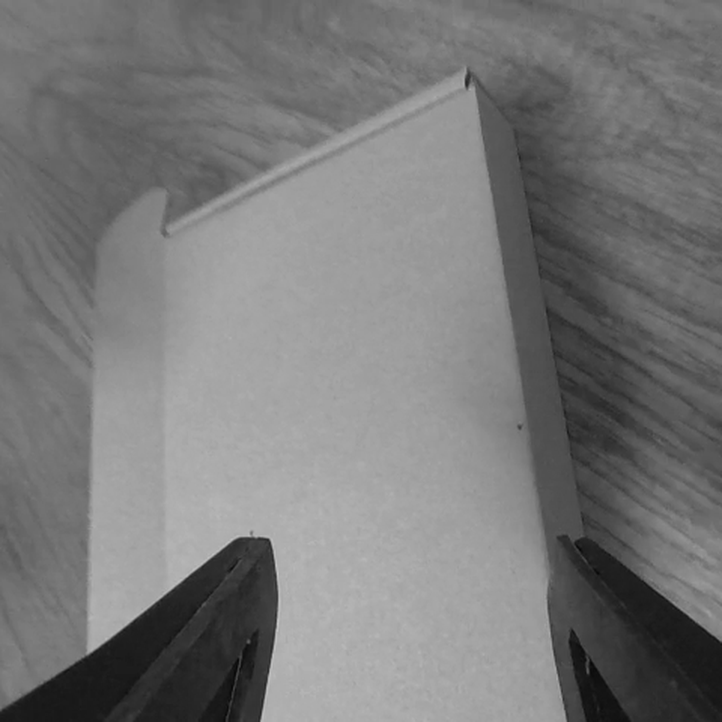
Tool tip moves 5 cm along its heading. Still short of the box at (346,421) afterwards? yes
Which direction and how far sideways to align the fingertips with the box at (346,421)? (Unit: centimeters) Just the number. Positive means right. -1.8
